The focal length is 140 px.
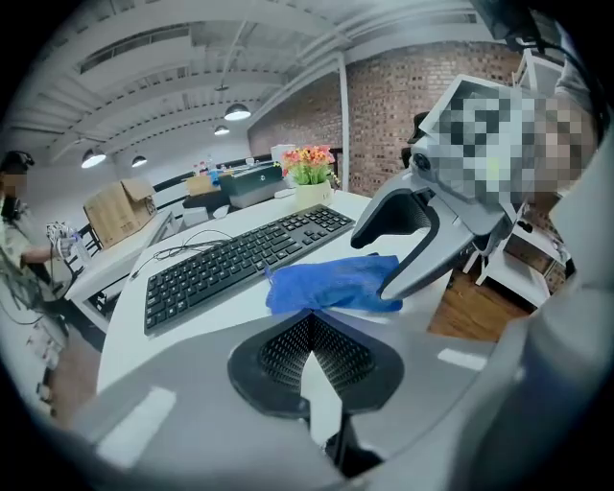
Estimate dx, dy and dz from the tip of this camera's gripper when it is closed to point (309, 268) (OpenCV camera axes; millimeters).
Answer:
(-7, -19, 69)

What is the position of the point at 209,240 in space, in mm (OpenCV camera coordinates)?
(-267, -3, 347)

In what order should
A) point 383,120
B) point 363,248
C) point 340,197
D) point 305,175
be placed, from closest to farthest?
point 363,248, point 305,175, point 340,197, point 383,120

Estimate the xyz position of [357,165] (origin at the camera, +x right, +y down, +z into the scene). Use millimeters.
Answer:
(790, -1233, 2121)

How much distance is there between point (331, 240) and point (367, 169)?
7.274 ft

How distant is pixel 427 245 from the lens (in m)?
0.091

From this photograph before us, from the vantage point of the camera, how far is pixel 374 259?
163mm

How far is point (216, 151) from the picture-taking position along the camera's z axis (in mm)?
4108

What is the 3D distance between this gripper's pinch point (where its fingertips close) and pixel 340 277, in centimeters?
5.9

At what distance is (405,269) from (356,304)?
80 millimetres

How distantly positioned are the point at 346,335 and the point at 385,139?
232.8 cm

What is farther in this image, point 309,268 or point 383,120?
point 383,120

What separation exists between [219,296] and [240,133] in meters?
6.453

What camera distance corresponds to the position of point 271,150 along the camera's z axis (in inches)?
26.98

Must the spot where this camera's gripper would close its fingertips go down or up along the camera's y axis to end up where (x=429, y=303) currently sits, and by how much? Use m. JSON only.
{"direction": "down", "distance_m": 0.030}

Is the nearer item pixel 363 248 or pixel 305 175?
pixel 363 248

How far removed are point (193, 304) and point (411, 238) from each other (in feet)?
1.347

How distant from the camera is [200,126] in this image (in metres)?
3.334

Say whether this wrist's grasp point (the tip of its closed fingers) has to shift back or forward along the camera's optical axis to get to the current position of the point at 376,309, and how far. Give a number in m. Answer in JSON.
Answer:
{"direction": "forward", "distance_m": 0.038}

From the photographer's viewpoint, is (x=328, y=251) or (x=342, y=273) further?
(x=328, y=251)

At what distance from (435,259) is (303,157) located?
40.0 centimetres

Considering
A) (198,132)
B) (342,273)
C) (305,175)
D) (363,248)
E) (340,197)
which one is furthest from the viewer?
(198,132)

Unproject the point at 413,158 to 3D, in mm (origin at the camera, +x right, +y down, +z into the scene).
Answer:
(91, -72, 99)

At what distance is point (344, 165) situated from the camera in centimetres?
220.7

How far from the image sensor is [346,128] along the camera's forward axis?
1.849 metres

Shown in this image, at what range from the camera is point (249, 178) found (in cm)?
50.5

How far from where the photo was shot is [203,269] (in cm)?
21.1
